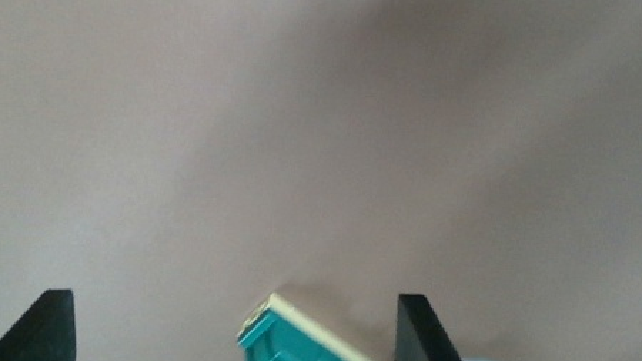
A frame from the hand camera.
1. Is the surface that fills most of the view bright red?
No, it is not.
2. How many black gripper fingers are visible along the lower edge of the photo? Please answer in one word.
Two
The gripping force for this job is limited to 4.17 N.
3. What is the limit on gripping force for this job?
The gripping force is limited to 4.17 N.
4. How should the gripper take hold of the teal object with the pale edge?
Center it, then close gently.
5. What's the left/right, up/down, in/out move that gets the jaws onto the spot seen at x=310, y=360? Round it.
1 inch to the right, 6 inches down, 9 inches forward.
